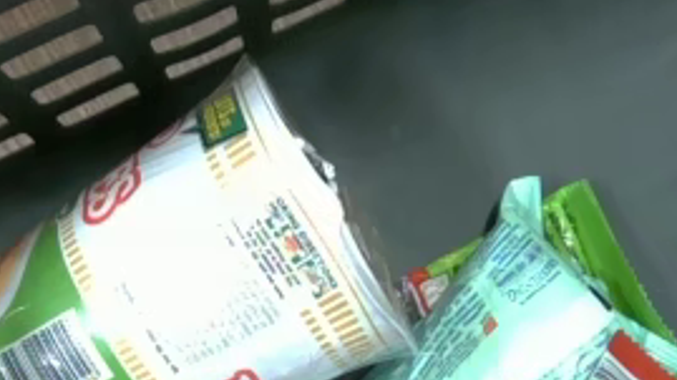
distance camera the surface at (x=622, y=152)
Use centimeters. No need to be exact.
Around 29 centimeters.
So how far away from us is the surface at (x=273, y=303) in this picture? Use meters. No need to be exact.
Depth: 0.19 meters.
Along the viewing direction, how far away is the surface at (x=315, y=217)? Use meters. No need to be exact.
0.19 meters from the camera.
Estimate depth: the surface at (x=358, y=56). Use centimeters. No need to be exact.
Approximately 28 centimeters.
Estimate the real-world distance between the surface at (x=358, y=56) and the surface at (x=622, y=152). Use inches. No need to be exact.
Best guess: 4 inches.
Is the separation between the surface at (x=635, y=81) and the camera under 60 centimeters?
Yes
